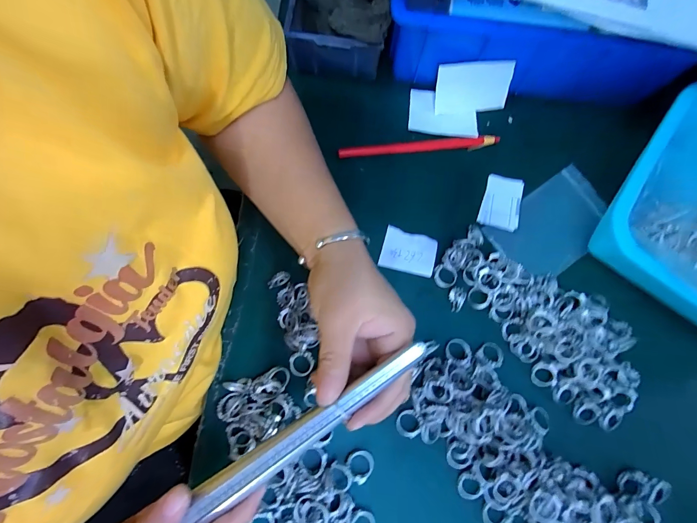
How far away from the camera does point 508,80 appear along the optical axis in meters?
0.345

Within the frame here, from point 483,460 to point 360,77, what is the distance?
386mm

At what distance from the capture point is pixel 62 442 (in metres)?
0.172

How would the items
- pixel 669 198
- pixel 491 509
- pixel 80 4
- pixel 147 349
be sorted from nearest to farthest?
pixel 80 4 < pixel 147 349 < pixel 491 509 < pixel 669 198

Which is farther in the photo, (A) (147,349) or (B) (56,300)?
(A) (147,349)

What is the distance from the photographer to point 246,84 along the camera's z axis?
0.713 ft

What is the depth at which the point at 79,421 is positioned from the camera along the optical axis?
0.173 metres

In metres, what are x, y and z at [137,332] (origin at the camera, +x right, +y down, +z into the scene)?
(-0.117, 0.039, 0.187)

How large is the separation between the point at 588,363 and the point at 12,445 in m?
0.389

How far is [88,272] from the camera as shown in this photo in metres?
0.146

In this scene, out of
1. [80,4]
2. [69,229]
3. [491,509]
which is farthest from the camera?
[491,509]

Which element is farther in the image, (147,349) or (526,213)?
(526,213)

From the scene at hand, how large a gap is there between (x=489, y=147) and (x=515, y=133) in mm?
36

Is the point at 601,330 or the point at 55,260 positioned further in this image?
the point at 601,330

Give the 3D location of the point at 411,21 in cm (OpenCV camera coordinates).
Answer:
(5.5, -20.8, 29.4)

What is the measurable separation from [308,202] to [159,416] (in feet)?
0.586

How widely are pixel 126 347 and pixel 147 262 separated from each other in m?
0.054

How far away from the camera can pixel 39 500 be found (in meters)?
0.170

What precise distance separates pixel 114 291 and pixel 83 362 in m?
0.040

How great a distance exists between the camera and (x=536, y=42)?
30.4 centimetres

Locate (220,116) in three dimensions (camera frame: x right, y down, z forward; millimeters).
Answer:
(-87, -98, 229)

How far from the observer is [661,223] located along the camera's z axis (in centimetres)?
32.8

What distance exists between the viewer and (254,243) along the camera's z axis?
12.90 inches
